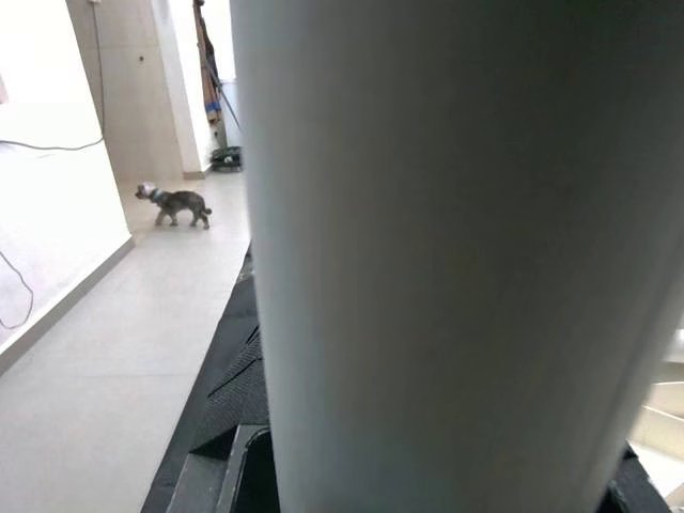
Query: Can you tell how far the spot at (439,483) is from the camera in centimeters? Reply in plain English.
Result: The depth is 6.0 cm.
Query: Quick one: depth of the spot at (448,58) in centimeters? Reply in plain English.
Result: 4.1 cm or so.
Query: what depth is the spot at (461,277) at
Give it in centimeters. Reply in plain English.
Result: Roughly 4.8 cm from the viewpoint.
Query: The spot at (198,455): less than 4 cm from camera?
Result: no
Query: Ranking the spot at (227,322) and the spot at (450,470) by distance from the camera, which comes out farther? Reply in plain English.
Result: The spot at (227,322).
